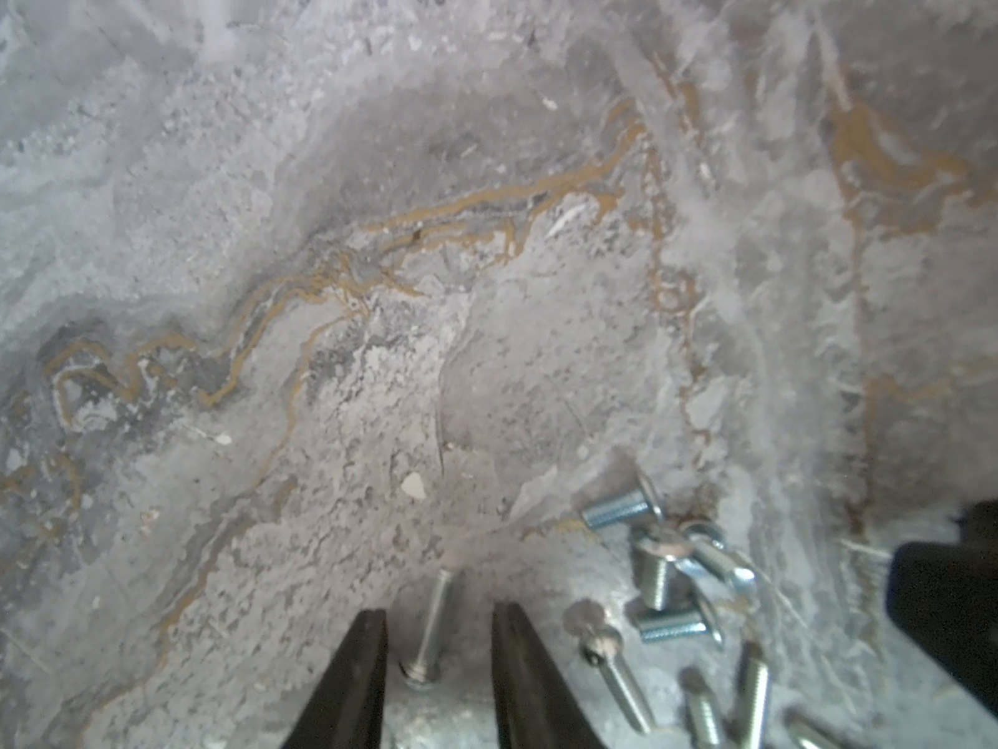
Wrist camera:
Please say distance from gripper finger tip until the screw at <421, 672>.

1.1 centimeters

